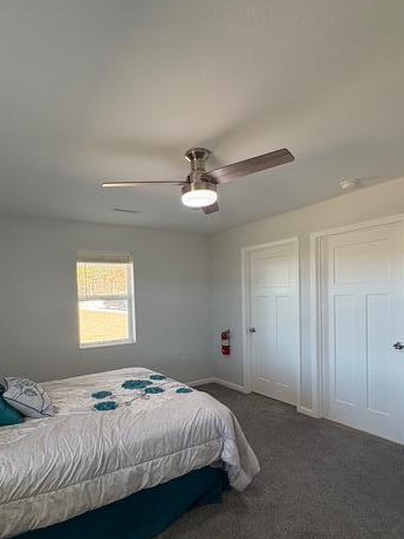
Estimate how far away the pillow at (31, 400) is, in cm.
216.6
